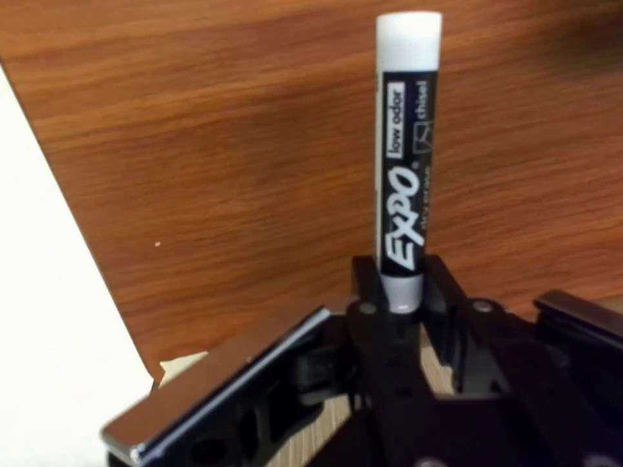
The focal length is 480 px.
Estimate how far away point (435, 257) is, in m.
0.160
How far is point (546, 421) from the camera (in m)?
0.078
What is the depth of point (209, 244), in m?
0.239
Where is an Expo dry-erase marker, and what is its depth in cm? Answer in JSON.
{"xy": [406, 163], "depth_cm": 13.7}
